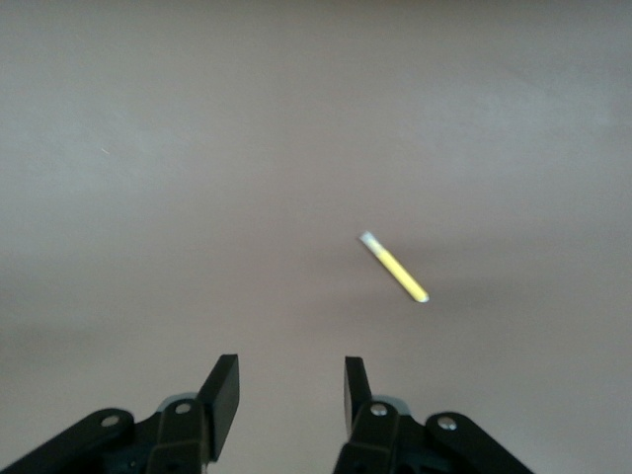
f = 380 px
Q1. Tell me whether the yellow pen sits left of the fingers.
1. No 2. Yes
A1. 1

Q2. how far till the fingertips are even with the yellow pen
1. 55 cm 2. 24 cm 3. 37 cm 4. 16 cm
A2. 3

